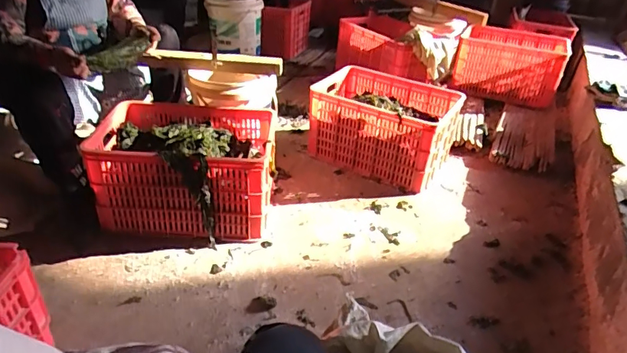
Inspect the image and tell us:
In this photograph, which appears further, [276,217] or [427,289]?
[276,217]

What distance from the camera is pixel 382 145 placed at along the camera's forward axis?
67.26 inches

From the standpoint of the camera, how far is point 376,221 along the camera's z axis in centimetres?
154.7

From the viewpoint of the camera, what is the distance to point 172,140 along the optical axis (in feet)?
4.61

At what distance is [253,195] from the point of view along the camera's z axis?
1.35 metres

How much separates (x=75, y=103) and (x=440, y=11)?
185.6 cm

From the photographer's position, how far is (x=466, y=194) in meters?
1.74

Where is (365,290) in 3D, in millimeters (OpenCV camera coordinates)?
(151, 330, 1286)

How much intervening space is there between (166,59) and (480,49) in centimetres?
168.0

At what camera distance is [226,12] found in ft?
7.53

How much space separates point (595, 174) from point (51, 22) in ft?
6.30

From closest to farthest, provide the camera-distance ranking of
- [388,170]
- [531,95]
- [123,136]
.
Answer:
[123,136] < [388,170] < [531,95]

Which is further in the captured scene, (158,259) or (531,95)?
(531,95)

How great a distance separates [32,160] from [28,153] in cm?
2.5

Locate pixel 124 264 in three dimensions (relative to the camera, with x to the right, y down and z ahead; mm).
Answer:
(-553, 259, 1304)

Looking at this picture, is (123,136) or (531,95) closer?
(123,136)

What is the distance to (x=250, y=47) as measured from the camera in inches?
98.29

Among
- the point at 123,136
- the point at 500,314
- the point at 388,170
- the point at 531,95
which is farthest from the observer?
the point at 531,95

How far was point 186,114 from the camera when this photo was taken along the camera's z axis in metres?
1.58

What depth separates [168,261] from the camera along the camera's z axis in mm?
1330

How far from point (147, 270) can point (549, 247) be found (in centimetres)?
128.8

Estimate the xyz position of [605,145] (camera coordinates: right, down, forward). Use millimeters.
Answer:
(1095, -116, 1668)

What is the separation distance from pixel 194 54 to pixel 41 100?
0.53 m
